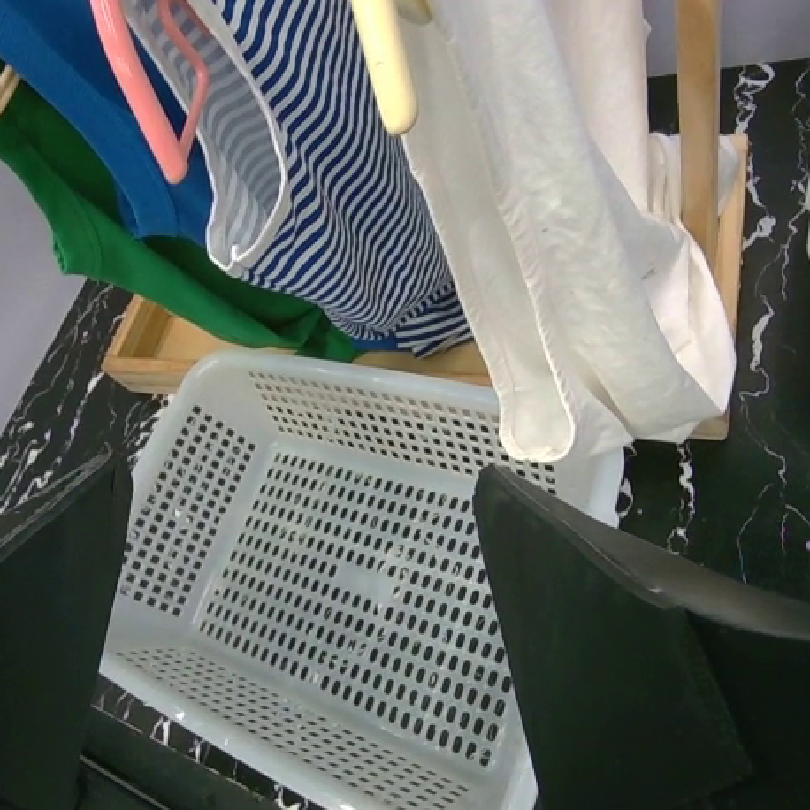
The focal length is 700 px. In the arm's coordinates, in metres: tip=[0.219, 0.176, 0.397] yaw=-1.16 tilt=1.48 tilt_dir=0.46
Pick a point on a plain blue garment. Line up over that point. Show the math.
Plain blue garment: pixel (25, 9)
Where the gripper would land: (579, 730)
Gap right in the picture ~ -0.137 m
Gap up in the picture ~ 0.280 m
Picture right, in the arm's axes = (cos(yaw), sin(yaw)) = (cos(-1.16), sin(-1.16)) = (0.399, -0.917)
Picture up, in the arm's axes = (-sin(yaw), cos(yaw)) = (0.917, 0.399)
Move = gap right * picture right + gap up * picture up = -0.137 * (0.399, -0.917) + 0.280 * (0.917, 0.399) = (0.202, 0.237) m
Target = tip + move = (0.219, 0.176) + (0.202, 0.237) = (0.421, 0.413) m
Length of the move = sqrt(0.202**2 + 0.237**2) = 0.311 m
Lined up to begin with (within 0.02 m)? 0.311 >= 0.02, so no
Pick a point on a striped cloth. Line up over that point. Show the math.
Striped cloth: pixel (320, 213)
Where the gripper would land: (579, 730)
Gap right in the picture ~ -0.037 m
Gap up in the picture ~ 0.205 m
Picture right, in the arm's axes = (cos(yaw), sin(yaw)) = (cos(-1.16), sin(-1.16)) = (0.399, -0.917)
Picture up, in the arm's axes = (-sin(yaw), cos(yaw)) = (0.917, 0.399)
Move = gap right * picture right + gap up * picture up = -0.037 * (0.399, -0.917) + 0.205 * (0.917, 0.399) = (0.173, 0.116) m
Target = tip + move = (0.219, 0.176) + (0.173, 0.116) = (0.392, 0.292) m
Length of the move = sqrt(0.173**2 + 0.116**2) = 0.208 m
Lined up to begin with (within 0.02 m)? 0.208 >= 0.02, so no
